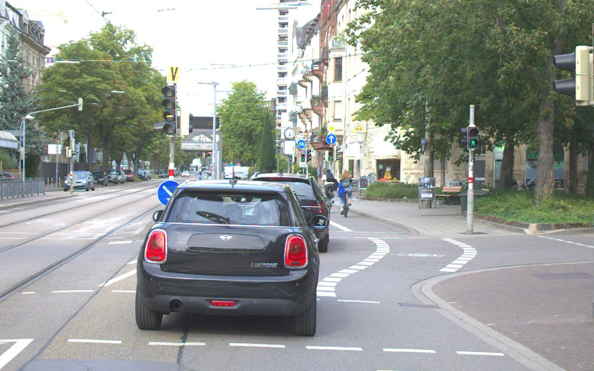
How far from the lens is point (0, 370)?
862cm

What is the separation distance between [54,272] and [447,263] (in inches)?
277

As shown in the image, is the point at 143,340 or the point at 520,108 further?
the point at 520,108

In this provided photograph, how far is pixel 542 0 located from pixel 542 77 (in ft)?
10.6

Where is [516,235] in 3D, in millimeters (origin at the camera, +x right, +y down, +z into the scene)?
(5399, 1218, 28587)

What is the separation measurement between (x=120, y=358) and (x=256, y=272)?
4.89ft

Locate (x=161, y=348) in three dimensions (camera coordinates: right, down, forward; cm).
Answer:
(-116, 138, 994)

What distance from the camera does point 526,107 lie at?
112ft

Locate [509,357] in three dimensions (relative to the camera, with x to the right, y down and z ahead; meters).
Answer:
(1.88, 1.51, 10.30)

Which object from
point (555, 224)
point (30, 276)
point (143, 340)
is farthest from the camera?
point (555, 224)

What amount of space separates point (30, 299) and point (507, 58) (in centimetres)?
2260

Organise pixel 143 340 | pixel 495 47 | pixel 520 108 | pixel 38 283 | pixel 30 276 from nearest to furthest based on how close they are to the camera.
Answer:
pixel 143 340 → pixel 38 283 → pixel 30 276 → pixel 495 47 → pixel 520 108

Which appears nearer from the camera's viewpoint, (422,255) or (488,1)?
(422,255)

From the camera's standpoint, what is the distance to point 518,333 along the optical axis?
11905 mm

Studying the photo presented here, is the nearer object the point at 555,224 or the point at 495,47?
the point at 555,224

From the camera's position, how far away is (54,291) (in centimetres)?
1431

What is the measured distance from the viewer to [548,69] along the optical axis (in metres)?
32.3

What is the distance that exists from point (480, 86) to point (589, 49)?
5444 mm

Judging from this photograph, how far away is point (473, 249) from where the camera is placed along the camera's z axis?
23.8 metres

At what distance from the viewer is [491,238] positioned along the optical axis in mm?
27140

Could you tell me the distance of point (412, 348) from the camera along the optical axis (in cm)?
1068

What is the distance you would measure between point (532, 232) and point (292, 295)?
20939 mm

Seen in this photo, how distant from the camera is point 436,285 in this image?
1704 centimetres
